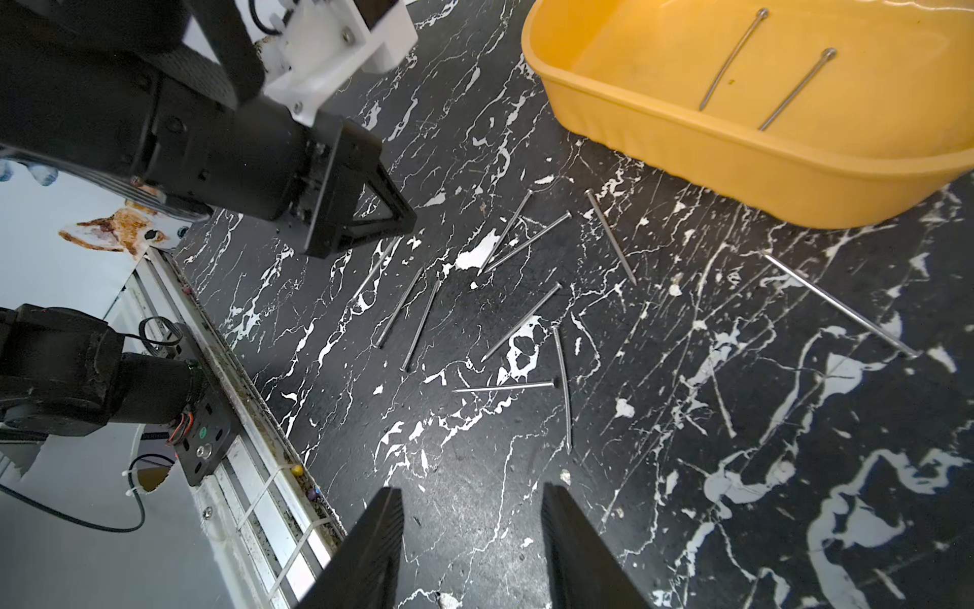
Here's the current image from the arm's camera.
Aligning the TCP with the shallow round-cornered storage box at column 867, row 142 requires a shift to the right.
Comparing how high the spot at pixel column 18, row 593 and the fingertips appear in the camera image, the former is lower.
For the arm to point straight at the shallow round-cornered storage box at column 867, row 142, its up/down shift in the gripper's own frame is 3.1 in up.
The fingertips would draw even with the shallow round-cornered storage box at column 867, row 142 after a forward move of 5.6 in.
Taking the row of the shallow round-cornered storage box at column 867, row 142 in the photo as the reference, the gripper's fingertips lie below it.
